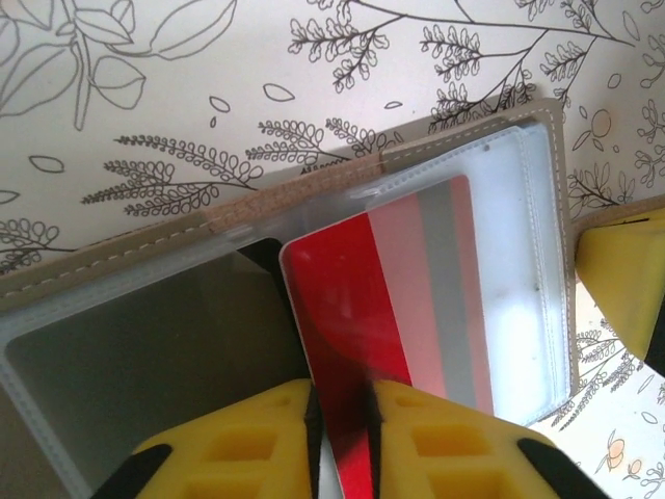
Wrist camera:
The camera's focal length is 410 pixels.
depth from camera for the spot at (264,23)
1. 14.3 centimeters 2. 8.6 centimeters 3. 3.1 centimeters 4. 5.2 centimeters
2

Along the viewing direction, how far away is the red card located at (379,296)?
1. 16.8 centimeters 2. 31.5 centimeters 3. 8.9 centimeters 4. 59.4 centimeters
3

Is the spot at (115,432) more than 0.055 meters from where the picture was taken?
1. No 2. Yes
2

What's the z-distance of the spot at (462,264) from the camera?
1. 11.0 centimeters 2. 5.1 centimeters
1

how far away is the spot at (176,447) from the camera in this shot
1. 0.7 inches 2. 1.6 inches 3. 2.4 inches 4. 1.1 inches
3

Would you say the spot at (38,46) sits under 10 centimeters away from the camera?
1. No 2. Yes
2

